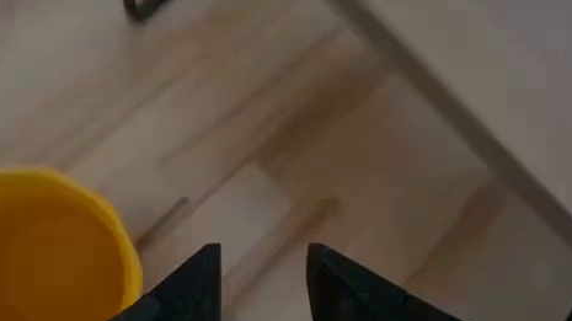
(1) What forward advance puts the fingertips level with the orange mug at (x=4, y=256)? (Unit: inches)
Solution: 3.5 inches
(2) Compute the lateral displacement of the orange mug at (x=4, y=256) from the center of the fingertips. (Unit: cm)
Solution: 13.2 centimetres to the left
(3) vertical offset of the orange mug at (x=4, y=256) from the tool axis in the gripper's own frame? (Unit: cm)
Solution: 4.6 centimetres down
